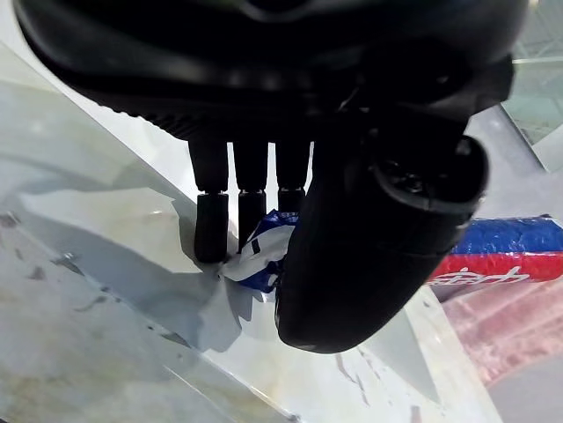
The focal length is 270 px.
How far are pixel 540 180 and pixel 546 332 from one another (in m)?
0.359

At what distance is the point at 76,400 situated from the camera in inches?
3.65

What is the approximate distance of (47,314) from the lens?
9.7 centimetres

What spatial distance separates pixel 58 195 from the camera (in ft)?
0.418

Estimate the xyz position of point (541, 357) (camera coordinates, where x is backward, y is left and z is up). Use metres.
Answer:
(-0.651, -0.608, -0.327)

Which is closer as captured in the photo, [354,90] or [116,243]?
[354,90]

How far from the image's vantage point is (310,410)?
0.151 metres

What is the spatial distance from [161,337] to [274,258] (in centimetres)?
6.1

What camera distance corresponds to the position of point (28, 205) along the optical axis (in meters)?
0.114

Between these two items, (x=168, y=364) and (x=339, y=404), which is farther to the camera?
(x=339, y=404)

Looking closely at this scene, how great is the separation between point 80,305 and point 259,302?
0.309ft

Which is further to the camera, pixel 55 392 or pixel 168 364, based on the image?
pixel 168 364

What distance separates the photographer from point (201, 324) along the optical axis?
0.446 feet

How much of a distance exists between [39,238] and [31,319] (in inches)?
1.34

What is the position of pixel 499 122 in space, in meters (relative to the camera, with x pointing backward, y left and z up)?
(-0.555, -0.426, 0.208)

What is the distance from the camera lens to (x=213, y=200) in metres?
0.135

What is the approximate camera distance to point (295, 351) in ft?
0.562

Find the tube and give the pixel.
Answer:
(501, 259)
